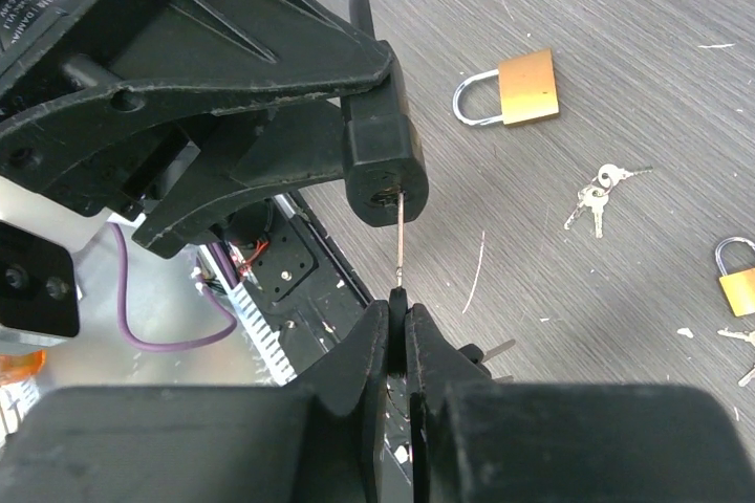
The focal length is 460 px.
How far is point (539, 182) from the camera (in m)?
0.41
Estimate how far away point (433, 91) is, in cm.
47.3
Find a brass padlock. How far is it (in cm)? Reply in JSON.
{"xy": [754, 287], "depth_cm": 32.9}
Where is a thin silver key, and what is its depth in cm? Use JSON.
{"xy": [597, 198], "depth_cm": 39.0}
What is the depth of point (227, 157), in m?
0.20
